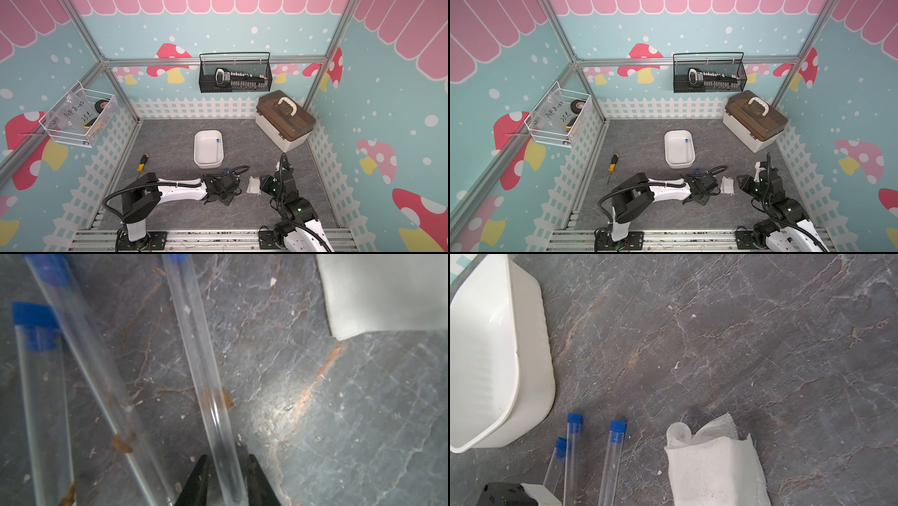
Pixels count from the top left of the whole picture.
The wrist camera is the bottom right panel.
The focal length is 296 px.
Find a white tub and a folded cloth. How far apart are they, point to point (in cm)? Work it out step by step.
White tub: at (532, 343), depth ≈ 36.0 cm
Folded cloth: at (719, 495), depth ≈ 20.3 cm
Difference across the image ≈ 22.3 cm
Depth difference = 36.0 - 20.3 = 15.7 cm
Total distance = sqrt(difference across the image^2 + depth difference^2) = sqrt(22.3^2 + 15.7^2) = 27.3 cm
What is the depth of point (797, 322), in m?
0.232
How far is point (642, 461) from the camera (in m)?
0.286
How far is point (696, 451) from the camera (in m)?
0.213
